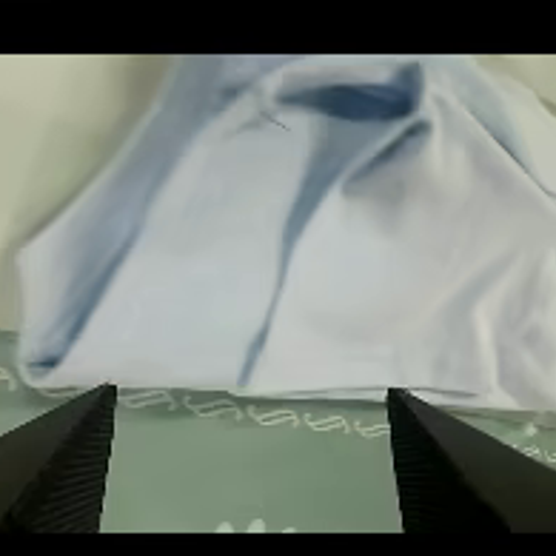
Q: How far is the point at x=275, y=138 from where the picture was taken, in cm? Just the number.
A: 29.4
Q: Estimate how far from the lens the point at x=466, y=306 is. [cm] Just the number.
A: 38.1
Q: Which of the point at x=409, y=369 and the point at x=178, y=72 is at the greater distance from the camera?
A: point at x=409, y=369
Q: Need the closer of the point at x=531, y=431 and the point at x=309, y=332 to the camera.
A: point at x=309, y=332
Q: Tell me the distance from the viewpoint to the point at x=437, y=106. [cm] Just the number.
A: 33.3
